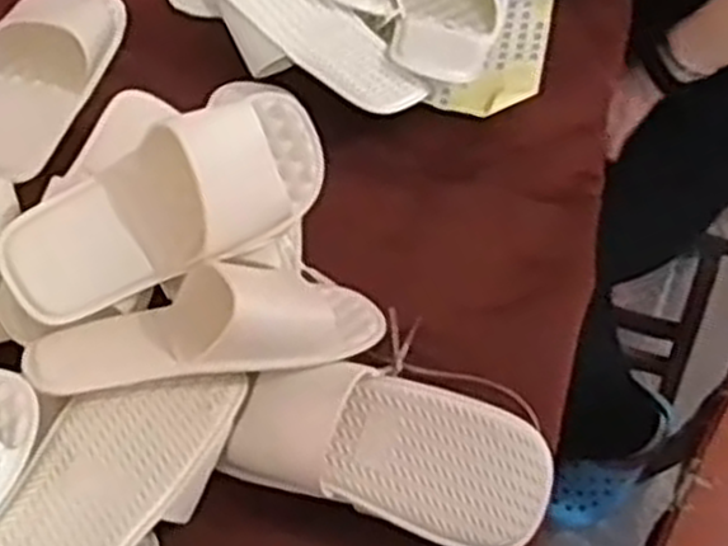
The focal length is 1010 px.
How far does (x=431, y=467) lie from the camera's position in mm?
675

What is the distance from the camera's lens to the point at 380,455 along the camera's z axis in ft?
2.204

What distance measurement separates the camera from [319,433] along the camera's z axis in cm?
67.3

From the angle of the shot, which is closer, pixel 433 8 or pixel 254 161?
pixel 254 161

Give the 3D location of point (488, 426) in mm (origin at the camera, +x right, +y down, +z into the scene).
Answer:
(84, 104, 691)

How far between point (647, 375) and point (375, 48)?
875 millimetres

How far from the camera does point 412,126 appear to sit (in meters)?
0.883

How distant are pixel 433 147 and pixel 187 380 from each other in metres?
0.322

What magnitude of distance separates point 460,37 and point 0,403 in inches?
20.08

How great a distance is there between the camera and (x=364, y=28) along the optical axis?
0.898 meters

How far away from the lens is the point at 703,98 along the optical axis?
1.097m

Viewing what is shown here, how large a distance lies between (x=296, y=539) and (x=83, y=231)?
261mm

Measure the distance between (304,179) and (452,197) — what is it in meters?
0.149

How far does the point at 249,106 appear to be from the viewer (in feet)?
2.415

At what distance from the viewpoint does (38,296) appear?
68.3 cm

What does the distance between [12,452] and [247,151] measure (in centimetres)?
27.0

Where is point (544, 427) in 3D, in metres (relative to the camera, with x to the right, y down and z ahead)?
(0.130, 0.112, 0.741)

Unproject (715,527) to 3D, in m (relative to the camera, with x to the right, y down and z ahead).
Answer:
(0.363, 0.265, 1.068)

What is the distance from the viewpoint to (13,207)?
76.5cm
